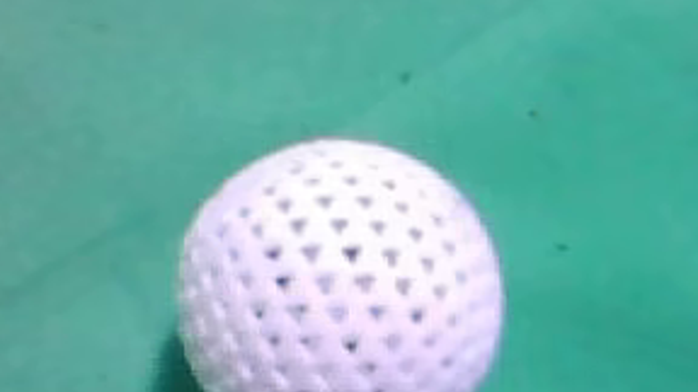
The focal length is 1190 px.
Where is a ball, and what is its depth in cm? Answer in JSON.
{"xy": [340, 301], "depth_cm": 12.9}
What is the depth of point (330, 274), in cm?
12.9
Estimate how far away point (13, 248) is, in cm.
16.6
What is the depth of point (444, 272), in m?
0.134
